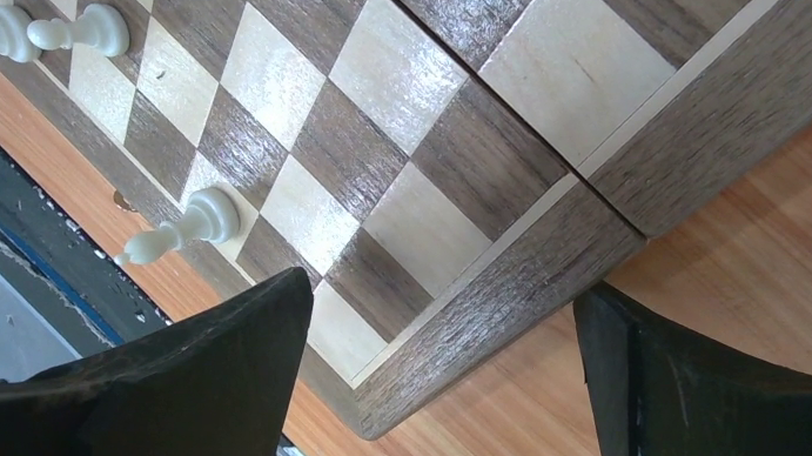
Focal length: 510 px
What's the range from the camera to the board at (x=437, y=142)? Roughly is fine.
about 125 mm

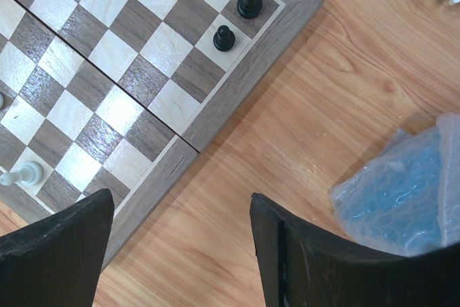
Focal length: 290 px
What's the range from the camera to the bubble-wrap bag at (x=411, y=192)? Roughly is fine.
about 184 mm

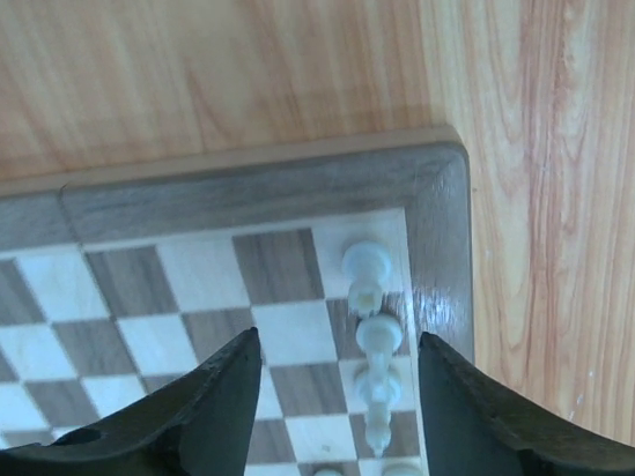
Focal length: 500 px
What's the range from the camera to the square brown-and-cream checked wooden board at (x=251, y=192)? Roughly is fine.
about 171 mm

